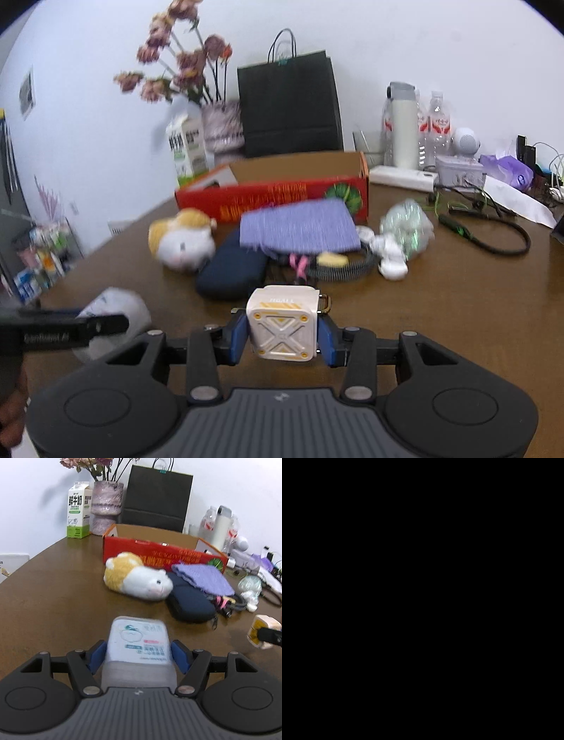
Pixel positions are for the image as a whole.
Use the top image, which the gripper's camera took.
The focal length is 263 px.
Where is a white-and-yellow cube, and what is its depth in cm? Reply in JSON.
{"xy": [282, 325], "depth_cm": 12.8}
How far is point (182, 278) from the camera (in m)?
0.318
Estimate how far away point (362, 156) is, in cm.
45.9
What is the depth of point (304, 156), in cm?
56.3
